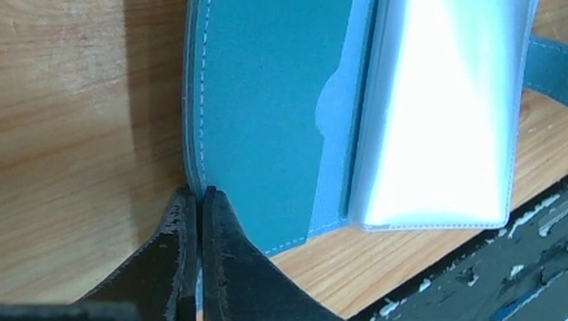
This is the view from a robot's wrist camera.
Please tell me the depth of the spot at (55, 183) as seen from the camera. 131 millimeters
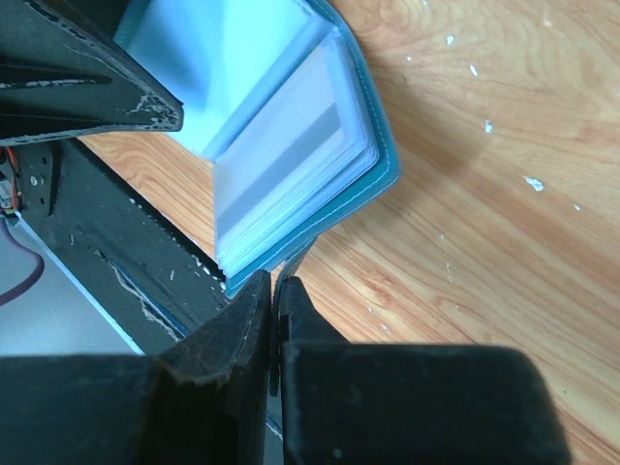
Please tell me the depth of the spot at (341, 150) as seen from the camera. 141 millimeters
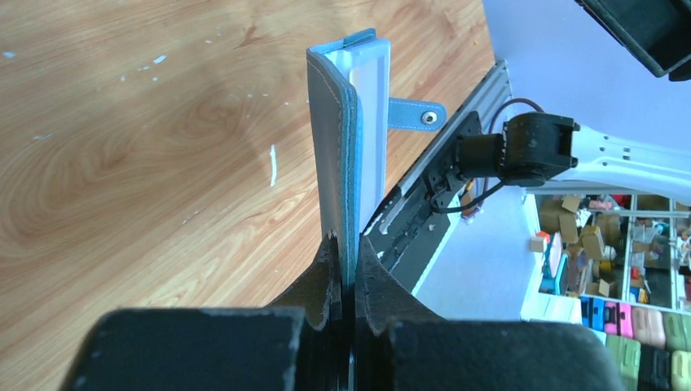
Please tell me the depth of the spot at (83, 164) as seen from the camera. 191 millimeters
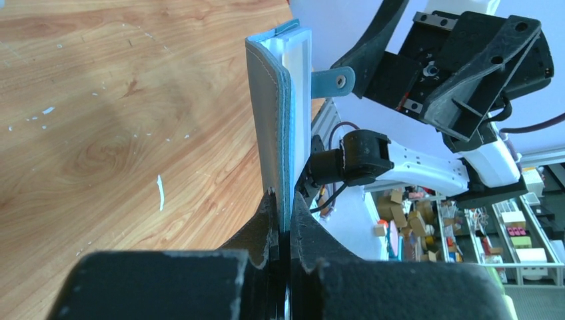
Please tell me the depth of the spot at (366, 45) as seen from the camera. 256 millimeters
